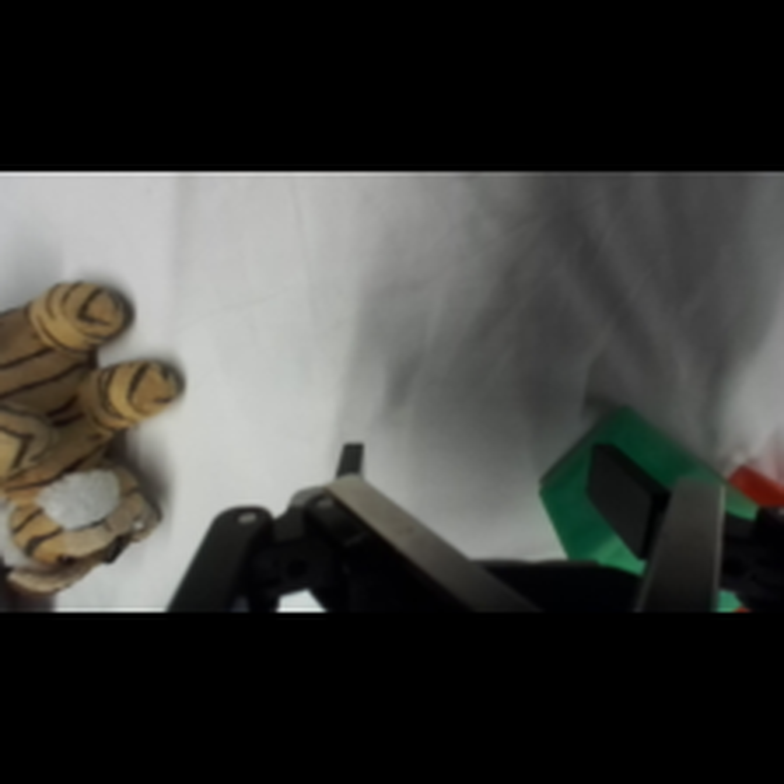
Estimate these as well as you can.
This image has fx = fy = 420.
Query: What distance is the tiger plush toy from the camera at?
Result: It's about 19.2 cm away.
